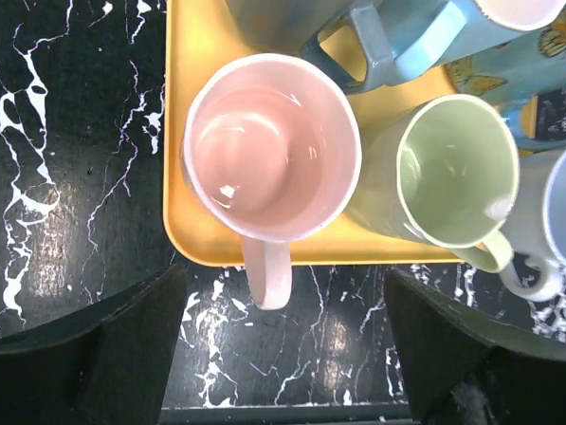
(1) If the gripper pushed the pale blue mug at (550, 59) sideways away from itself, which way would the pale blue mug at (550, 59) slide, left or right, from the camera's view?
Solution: Right
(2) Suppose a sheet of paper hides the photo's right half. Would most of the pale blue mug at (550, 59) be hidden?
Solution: Yes
